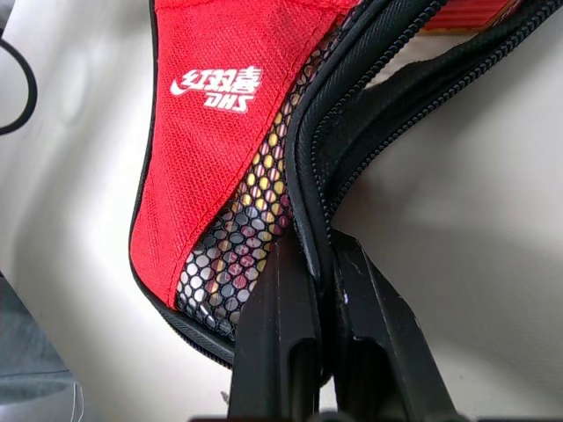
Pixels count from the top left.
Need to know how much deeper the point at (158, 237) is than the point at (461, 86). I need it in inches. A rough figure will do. Around 1 inch
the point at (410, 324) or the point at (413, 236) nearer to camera The point at (410, 324)
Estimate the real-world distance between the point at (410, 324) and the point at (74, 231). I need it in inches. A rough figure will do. Around 9 inches
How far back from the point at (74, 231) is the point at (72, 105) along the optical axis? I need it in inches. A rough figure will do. Around 2 inches
